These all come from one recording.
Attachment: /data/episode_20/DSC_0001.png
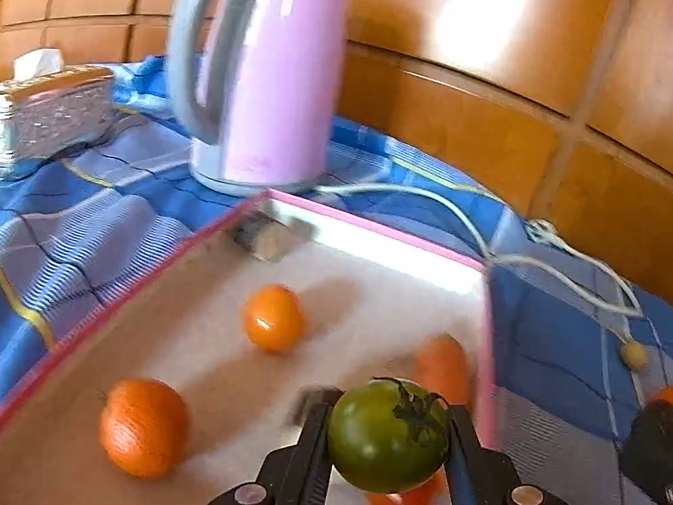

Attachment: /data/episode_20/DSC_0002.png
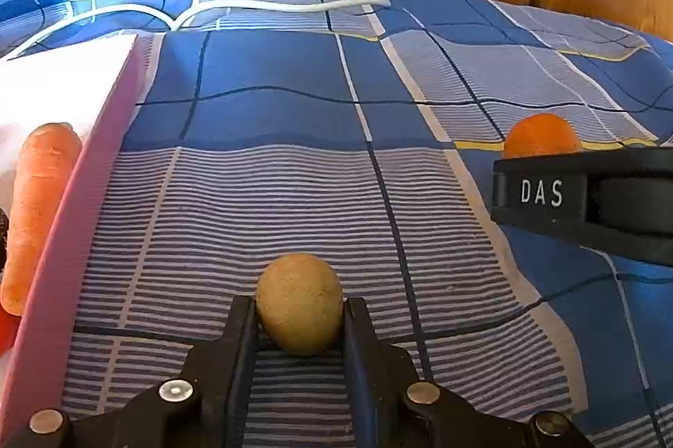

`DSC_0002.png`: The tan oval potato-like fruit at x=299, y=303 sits eleven centimetres from the camera.
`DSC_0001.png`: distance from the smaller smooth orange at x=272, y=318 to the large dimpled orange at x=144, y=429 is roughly nine centimetres
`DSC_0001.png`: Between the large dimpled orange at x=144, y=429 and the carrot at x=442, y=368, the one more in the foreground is the large dimpled orange.
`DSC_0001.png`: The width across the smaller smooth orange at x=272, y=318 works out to three centimetres.
